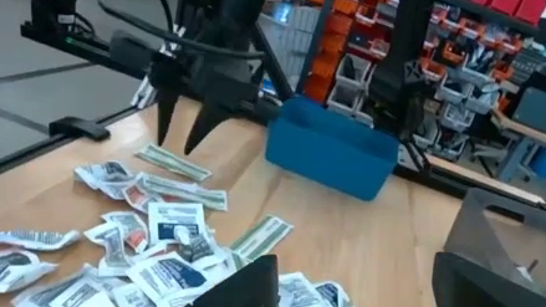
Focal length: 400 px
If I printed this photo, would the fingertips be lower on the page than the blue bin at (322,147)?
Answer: yes
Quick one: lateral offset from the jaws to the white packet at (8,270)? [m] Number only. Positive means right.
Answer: -0.227
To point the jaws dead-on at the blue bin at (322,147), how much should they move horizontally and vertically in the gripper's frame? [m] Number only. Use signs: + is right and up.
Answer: [-0.003, -0.072]
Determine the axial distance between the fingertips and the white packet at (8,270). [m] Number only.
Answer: 0.147
